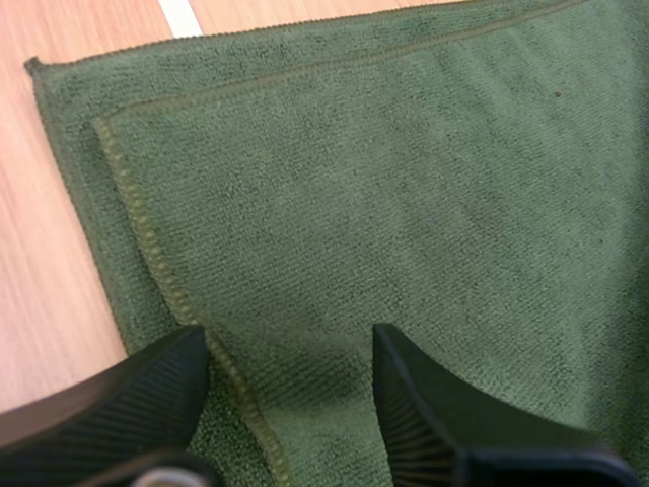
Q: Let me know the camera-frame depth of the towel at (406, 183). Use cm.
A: 17.6 centimetres.
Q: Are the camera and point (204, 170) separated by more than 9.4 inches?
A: nope
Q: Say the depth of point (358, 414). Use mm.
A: It's 146 millimetres away.
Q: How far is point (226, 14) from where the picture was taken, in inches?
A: 6.7 inches from the camera.
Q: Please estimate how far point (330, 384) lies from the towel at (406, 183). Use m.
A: Best guess: 0.091 metres.
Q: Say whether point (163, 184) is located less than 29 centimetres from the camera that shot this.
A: yep
